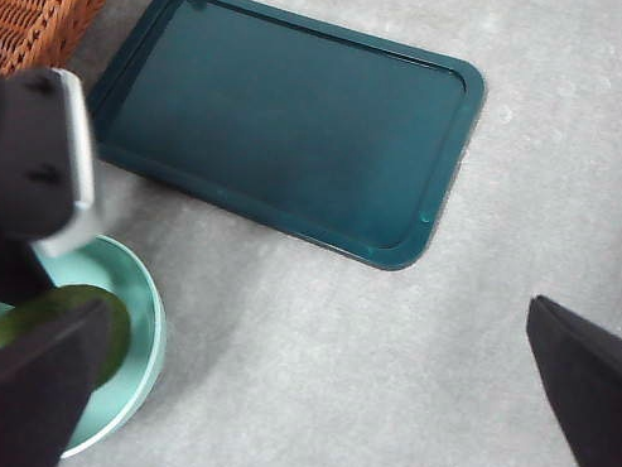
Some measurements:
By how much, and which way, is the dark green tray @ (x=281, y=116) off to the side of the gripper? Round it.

It comes to 3 cm to the left.

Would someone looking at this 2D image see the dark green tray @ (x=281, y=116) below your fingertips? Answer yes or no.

No.

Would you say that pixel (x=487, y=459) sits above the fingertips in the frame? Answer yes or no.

No.

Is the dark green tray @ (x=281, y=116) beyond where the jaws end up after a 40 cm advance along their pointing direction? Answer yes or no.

no

